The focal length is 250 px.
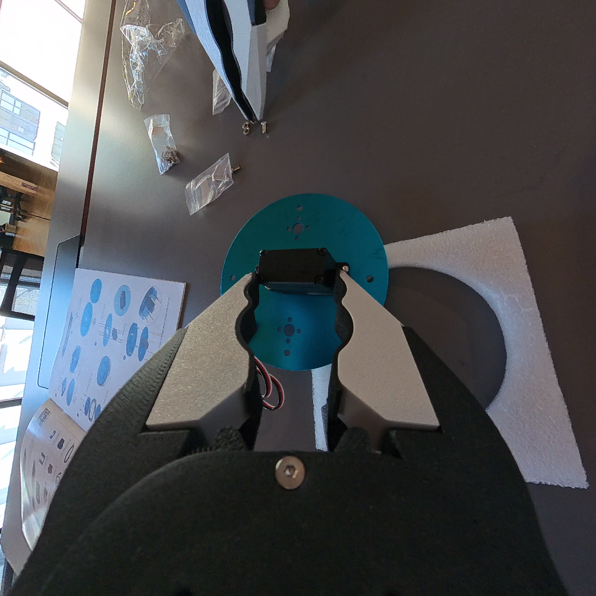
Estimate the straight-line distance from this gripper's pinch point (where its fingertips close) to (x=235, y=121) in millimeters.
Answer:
205

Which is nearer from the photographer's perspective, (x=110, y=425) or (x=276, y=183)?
(x=110, y=425)

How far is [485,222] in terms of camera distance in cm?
13.2

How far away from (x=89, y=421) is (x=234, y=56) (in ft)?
1.391

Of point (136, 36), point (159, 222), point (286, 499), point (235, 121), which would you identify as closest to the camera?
point (286, 499)

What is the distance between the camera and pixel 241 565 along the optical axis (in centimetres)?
3.9

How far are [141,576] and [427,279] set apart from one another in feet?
0.521

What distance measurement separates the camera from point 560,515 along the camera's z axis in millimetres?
110

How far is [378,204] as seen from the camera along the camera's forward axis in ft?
0.555

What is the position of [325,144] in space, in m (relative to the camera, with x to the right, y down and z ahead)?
(0.021, -0.121, 0.197)

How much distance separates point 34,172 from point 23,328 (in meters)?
3.796

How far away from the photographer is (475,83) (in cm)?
14.8

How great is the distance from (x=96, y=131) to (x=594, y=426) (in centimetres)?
69.1

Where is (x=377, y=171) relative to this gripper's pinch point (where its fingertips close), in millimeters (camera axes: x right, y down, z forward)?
(55, -73, 20)

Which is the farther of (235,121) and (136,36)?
(136,36)

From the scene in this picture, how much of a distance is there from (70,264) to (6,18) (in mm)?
4411

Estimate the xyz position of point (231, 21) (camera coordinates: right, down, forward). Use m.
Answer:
(-0.047, -0.196, 0.177)

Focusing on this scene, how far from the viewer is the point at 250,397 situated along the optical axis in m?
0.073

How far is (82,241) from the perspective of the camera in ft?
1.375

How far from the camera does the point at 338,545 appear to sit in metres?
0.041

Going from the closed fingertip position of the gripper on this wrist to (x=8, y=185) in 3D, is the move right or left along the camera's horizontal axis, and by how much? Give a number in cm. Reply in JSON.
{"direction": "left", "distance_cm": 509.7}

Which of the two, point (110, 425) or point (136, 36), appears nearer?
point (110, 425)

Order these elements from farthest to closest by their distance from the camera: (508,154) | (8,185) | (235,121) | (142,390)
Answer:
(8,185) → (235,121) → (508,154) → (142,390)

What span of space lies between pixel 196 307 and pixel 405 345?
0.215 metres

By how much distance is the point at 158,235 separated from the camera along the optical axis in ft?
0.988

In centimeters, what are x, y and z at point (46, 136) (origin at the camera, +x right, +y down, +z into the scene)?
(-287.3, -184.3, 285.2)

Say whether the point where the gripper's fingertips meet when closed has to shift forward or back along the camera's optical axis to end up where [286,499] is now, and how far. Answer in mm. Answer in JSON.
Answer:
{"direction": "back", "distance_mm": 106}
